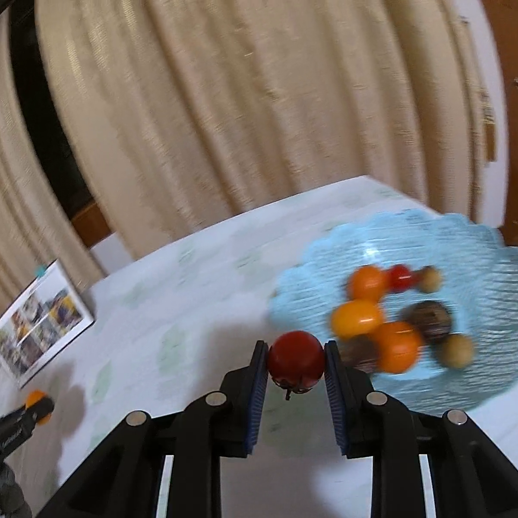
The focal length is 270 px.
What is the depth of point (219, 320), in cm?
29.8
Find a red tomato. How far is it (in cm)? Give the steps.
Pixel: (400, 277)
Edges: (395, 264), (406, 289)
Size in the image = √((406 − 395)² + (289 − 264)²) = 27 px
Real size ≈ 2.5 cm
Depth = focal length × real size ÷ size in the image = 270 × 2.5 ÷ 27 = 25.0 cm
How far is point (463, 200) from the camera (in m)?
0.753
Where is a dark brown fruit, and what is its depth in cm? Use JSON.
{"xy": [429, 316], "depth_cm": 18.2}
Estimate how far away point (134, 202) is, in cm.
60.7
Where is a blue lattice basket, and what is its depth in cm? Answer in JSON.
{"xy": [491, 291], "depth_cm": 18.4}
